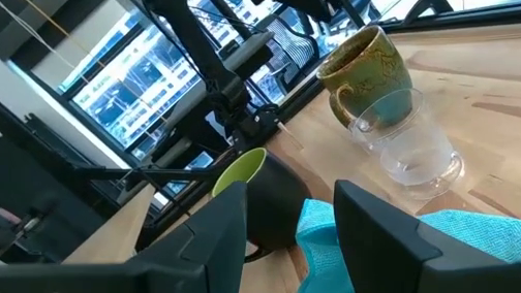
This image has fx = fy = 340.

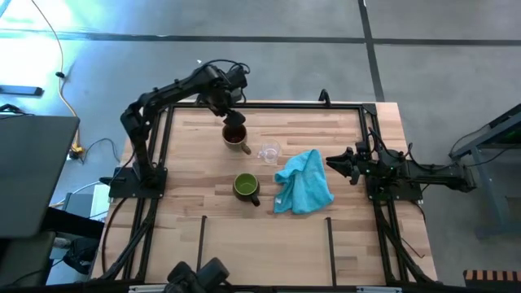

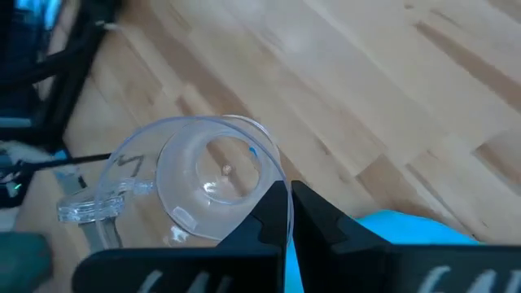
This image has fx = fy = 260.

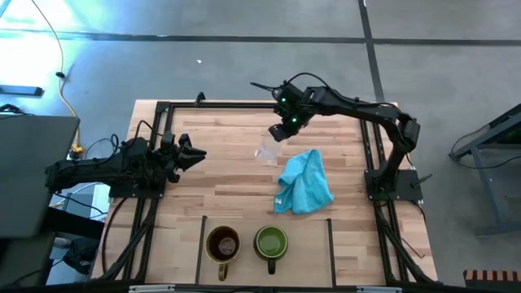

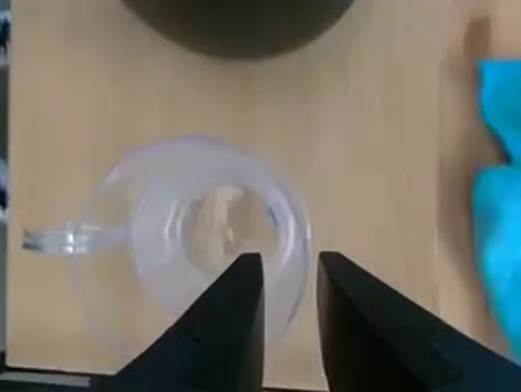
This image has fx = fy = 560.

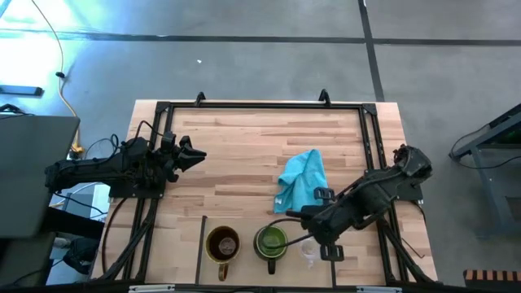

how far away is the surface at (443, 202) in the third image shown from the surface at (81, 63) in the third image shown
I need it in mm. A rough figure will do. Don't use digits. six hundred twenty-nine millimetres
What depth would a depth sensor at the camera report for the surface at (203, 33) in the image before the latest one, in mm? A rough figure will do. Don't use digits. one hundred seventy-eight millimetres
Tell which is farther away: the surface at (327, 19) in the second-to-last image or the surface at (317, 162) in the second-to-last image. the surface at (317, 162) in the second-to-last image
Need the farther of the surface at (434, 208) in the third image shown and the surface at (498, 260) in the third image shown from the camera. the surface at (434, 208) in the third image shown
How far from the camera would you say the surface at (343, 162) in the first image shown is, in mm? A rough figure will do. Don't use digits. four hundred sixty-eight millimetres
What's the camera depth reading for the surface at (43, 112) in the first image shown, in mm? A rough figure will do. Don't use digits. three thousand five hundred four millimetres
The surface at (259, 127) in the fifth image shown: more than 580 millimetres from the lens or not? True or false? false
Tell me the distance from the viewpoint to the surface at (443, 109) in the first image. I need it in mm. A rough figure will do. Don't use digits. four hundred three millimetres
